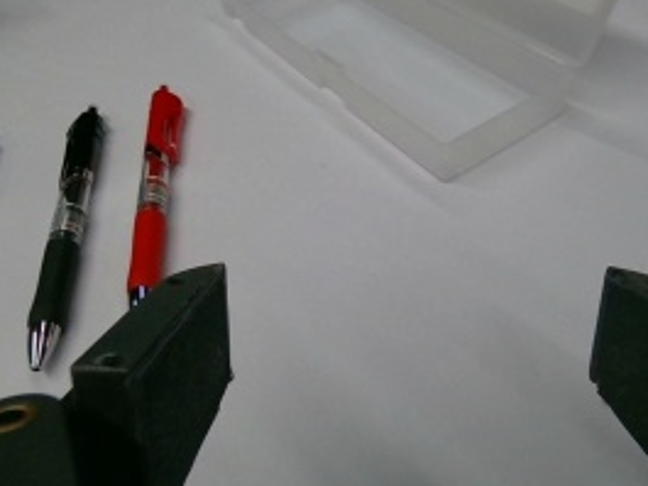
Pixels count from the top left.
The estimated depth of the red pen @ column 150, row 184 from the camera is 22.5cm.
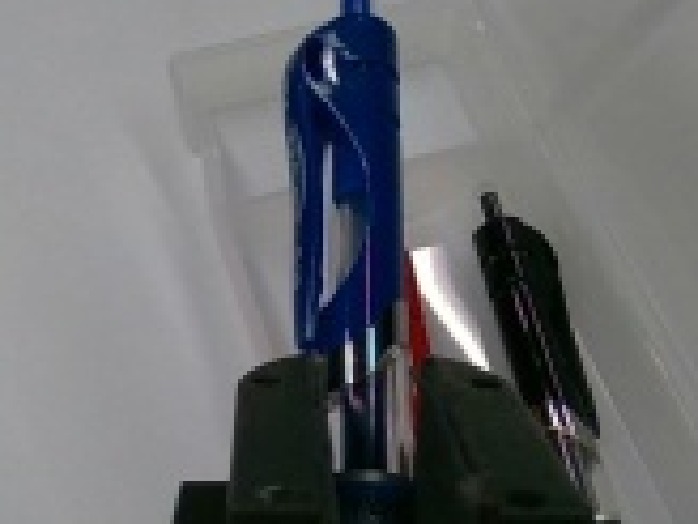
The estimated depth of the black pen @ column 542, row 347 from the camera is 19.0cm.
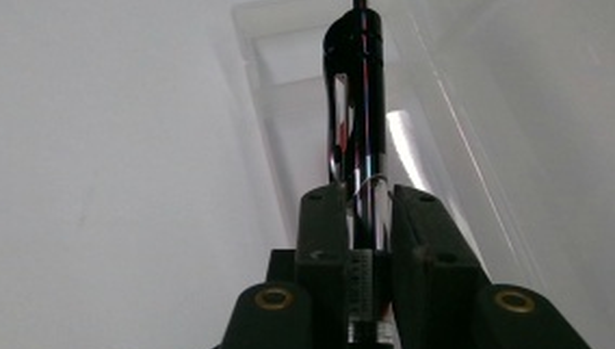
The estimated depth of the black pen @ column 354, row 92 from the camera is 11.6cm.
